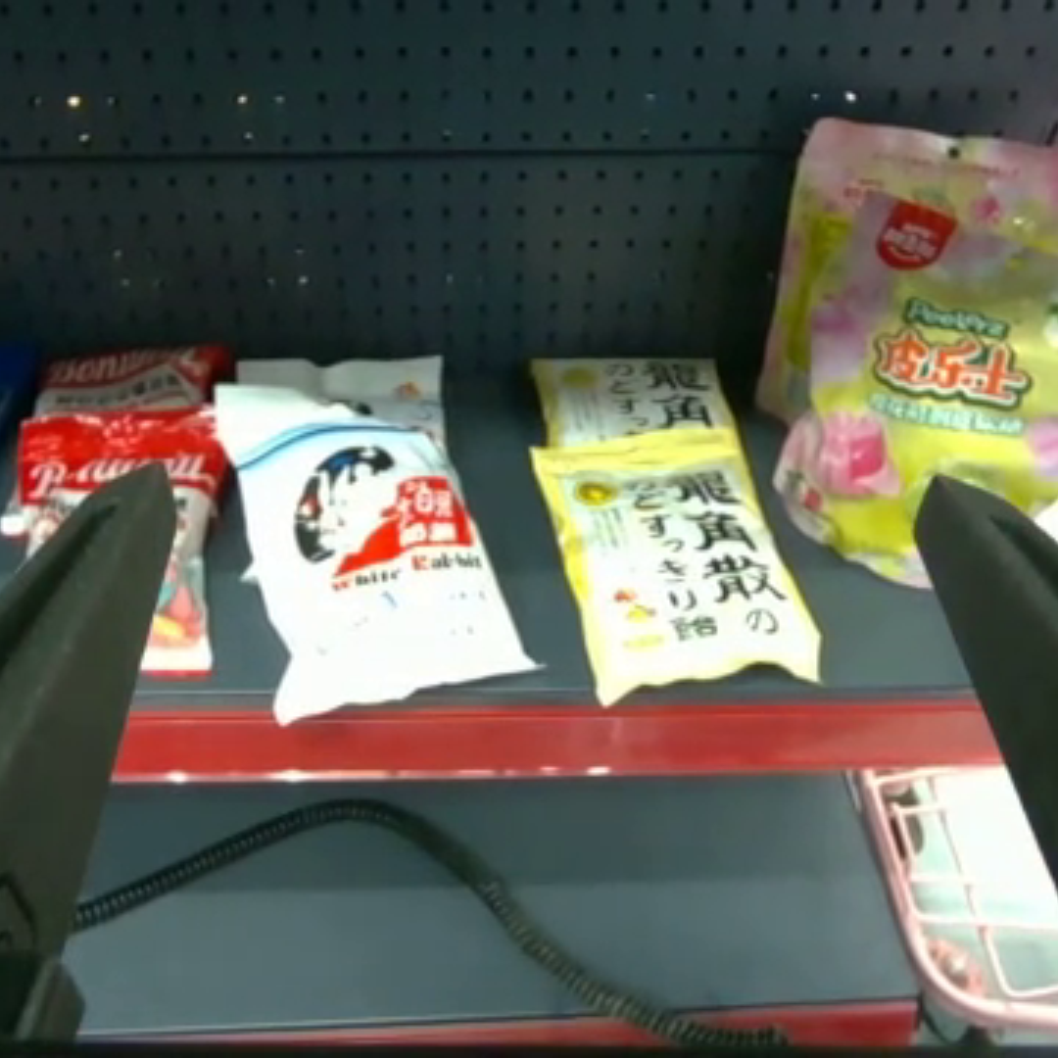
width of the white bag at [380, 545] in scene:
0.114 m
dist the pink-green bag at [924, 324] to the white bag at [380, 545]:
0.291 m
the white bag at [380, 545] camera depth:
0.491 m
the pink-green bag at [924, 324] depth from viewpoint:
0.481 m
